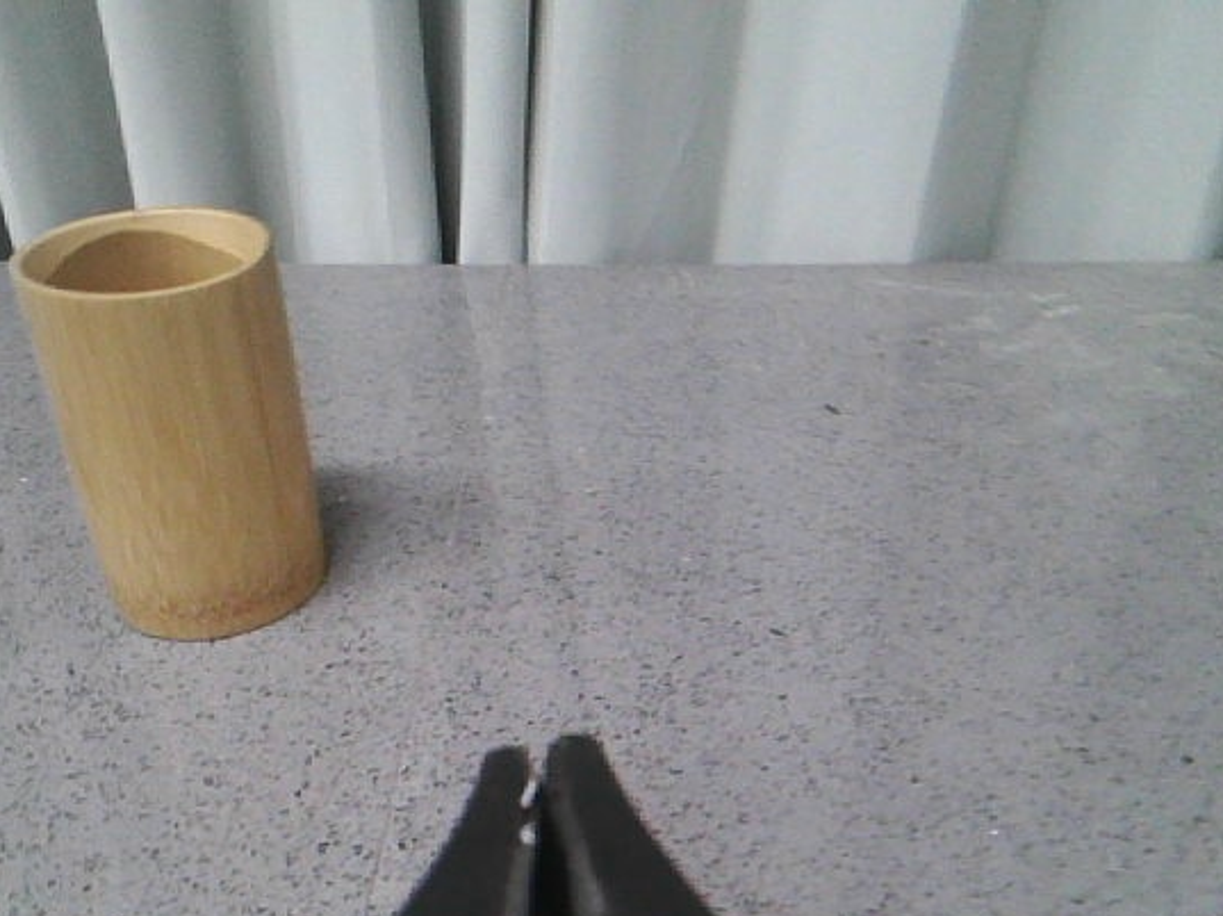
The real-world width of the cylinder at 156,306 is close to 75 mm.
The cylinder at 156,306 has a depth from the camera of 323 mm.
